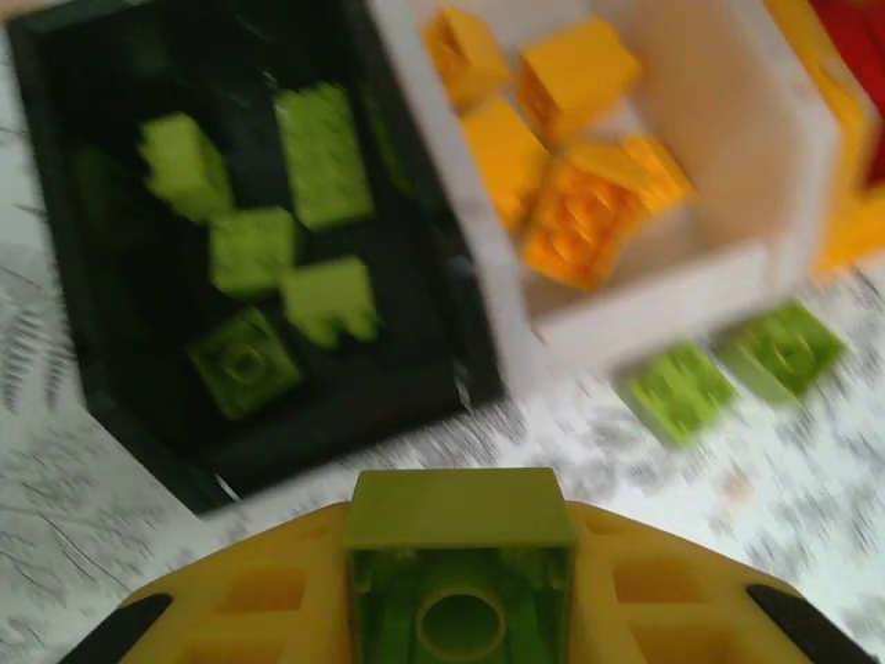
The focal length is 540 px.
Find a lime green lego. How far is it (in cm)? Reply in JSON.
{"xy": [459, 556], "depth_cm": 7.4}
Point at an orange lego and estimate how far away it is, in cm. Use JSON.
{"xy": [575, 72], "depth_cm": 22.1}
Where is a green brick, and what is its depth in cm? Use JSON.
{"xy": [779, 353], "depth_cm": 20.9}
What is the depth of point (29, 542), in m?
0.22
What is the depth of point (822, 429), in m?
0.22
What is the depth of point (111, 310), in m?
0.17
